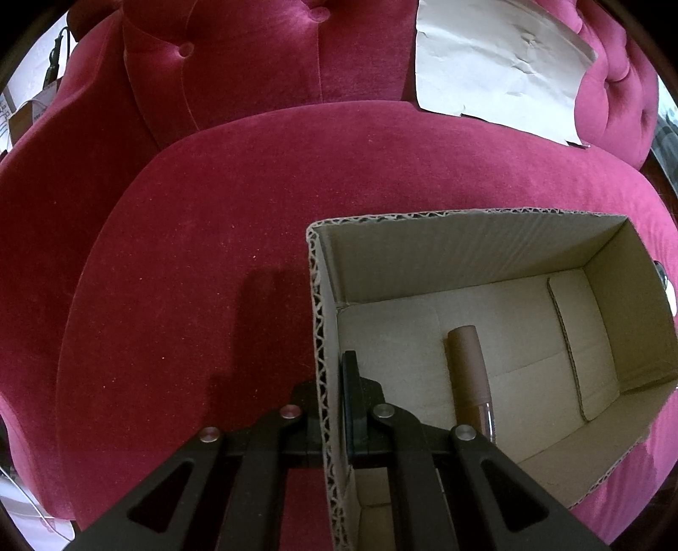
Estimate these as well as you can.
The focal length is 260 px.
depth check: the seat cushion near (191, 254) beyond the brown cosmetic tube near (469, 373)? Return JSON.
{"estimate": true}
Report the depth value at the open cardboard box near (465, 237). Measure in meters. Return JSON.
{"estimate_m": 0.095}
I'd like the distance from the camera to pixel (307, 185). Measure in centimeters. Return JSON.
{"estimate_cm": 19.0}
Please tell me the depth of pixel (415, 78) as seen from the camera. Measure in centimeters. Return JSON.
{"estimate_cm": 22.3}
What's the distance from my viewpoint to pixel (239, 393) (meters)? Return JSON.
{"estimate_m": 0.125}
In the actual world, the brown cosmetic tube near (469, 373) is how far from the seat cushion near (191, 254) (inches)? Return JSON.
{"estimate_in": 7.6}
